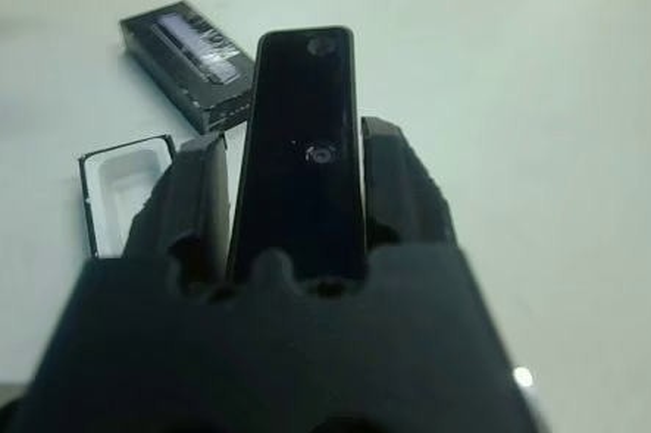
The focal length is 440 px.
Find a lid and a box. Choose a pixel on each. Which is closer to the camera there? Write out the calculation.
Lid: pixel (188, 59), depth ≈ 28.9 cm
Box: pixel (124, 193), depth ≈ 24.1 cm
Depths: 24.1 < 28.9
Closer: box
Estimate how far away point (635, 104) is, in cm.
31.6
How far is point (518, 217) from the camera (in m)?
0.249
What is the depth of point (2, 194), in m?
0.242
